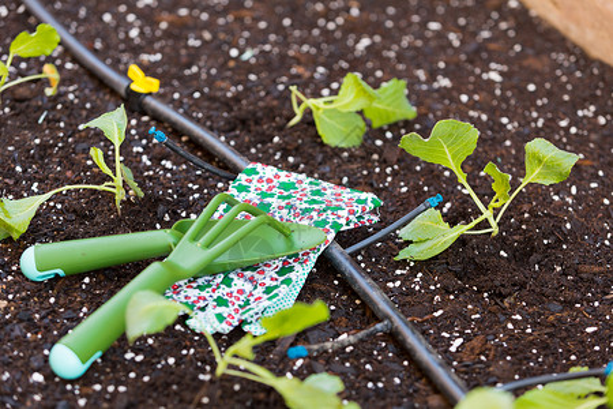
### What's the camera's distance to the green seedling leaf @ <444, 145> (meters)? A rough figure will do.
1.05

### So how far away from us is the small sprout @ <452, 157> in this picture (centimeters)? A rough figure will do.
106

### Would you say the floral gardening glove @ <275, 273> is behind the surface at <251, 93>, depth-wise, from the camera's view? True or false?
false

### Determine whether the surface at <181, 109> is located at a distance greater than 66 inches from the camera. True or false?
false

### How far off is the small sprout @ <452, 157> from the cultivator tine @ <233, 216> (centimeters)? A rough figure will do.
22

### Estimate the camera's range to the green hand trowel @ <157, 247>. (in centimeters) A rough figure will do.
100

